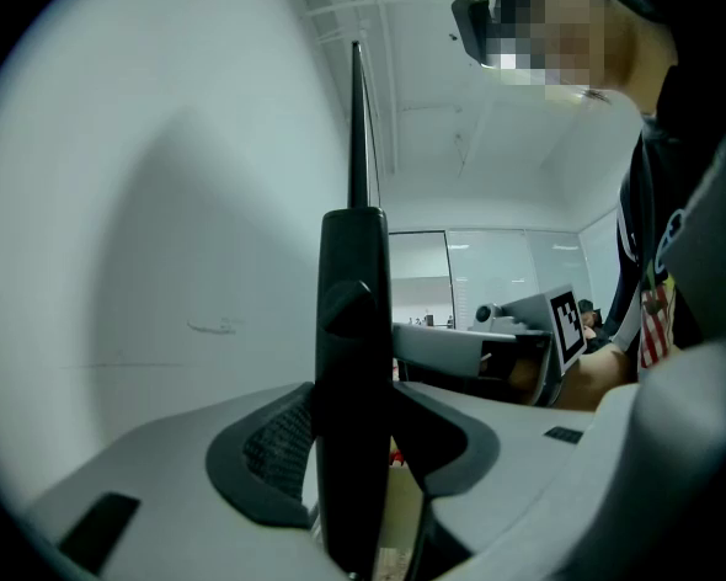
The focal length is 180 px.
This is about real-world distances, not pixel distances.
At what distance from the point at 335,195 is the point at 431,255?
63.41 inches

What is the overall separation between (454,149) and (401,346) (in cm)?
325.5

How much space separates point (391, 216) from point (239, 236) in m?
2.414

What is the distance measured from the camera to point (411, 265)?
243.5 cm

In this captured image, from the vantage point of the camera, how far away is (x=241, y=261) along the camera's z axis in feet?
1.322

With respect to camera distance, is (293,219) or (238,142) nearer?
(238,142)

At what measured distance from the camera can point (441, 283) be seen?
2345mm

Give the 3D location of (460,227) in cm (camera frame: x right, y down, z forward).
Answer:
(135.9, -87.4, 235.2)

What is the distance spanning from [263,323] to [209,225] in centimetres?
29.0

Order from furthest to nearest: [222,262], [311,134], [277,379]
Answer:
[311,134] > [277,379] > [222,262]

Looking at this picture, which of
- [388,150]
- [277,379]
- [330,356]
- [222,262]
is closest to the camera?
[330,356]

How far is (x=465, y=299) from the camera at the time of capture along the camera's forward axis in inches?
88.12

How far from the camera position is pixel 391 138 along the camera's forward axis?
2.008m

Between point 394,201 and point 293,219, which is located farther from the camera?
point 394,201

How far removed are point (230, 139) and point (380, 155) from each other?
2404 mm

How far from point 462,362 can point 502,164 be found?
12.235 feet

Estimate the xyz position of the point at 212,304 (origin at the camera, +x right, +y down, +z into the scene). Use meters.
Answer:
(-0.307, 0.029, 0.313)

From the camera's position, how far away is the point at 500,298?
2186 millimetres

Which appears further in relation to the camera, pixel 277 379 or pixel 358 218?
pixel 277 379

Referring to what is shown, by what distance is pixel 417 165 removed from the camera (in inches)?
100.30

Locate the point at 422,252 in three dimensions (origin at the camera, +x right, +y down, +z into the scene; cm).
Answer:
(80.5, -50.5, 242.4)

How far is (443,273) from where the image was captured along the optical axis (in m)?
2.345

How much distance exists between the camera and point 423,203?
2468 mm
